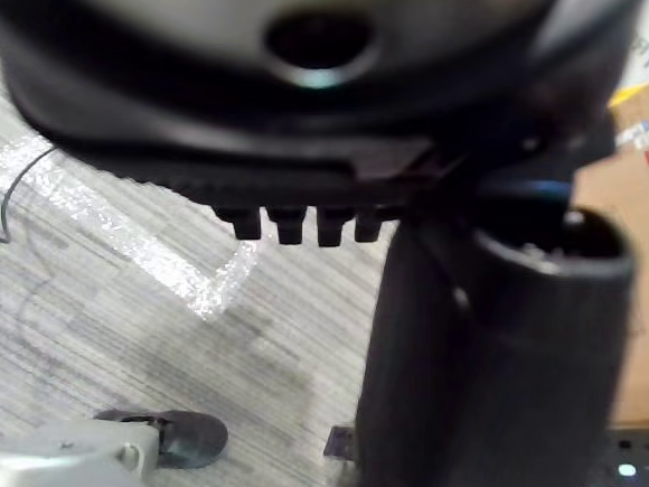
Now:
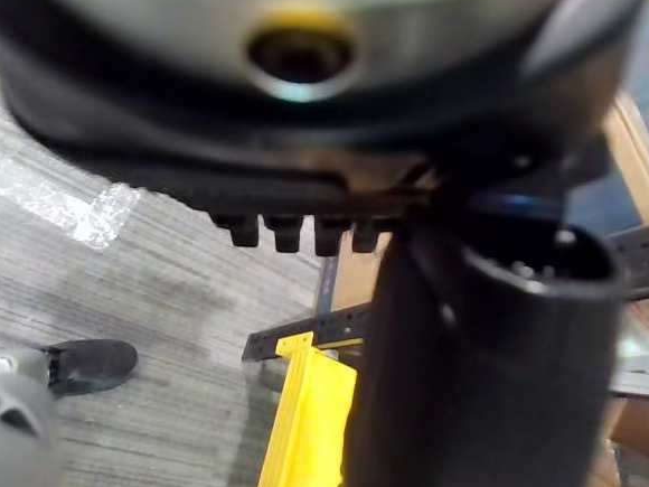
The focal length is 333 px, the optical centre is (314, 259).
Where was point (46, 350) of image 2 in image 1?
[155, 419]
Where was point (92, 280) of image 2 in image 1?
[200, 351]
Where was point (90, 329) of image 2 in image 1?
[191, 401]
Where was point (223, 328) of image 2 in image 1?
[308, 415]
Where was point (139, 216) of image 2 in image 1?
[245, 291]
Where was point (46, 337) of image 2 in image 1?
[155, 405]
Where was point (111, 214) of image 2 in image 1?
[224, 288]
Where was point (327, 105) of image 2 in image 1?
moved
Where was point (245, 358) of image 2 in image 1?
[327, 454]
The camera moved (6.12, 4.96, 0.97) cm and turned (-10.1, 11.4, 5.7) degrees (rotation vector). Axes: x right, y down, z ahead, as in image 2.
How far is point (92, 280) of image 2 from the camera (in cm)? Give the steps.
Match in image 1: (200, 351)
Lens distortion: small
Corrected for the turn = (200, 351) rotated by (10.1, -11.4, -5.7) degrees = (133, 310)
Shift in x = 133 - 92 = 41 px
Pixels from centre = 133 - 314 = -181 px
Depth = (focal length × move right - pixels from centre × move ahead) / shift = (333 × 6.12 - (-181) × 0.97) / 41 = (2037.96 - (-175.57)) / 41 = 2213.53 / 41 = 54.0 cm
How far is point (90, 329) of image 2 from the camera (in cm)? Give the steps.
Match in image 1: (191, 401)
Lens distortion: small
Corrected for the turn = (191, 401) rotated by (10.1, -11.4, -5.7) degrees = (132, 360)
Shift in x = 132 - 90 = 42 px
Pixels from centre = 132 - 314 = -182 px
Depth = (focal length × move right - pixels from centre × move ahead) / shift = (333 × 6.12 - (-182) × 0.97) / 42 = (2037.96 - (-176.54)) / 42 = 2214.5 / 42 = 52.7 cm
